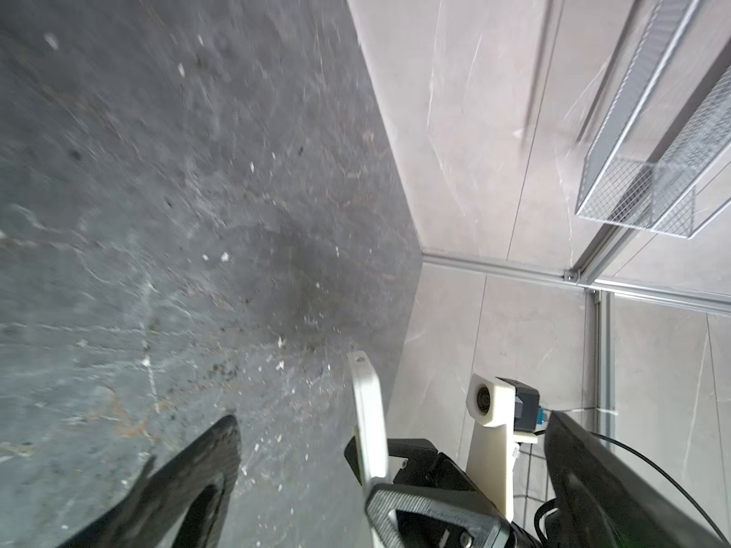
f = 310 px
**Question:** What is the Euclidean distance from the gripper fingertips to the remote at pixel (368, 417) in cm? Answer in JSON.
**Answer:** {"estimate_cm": 9.5}

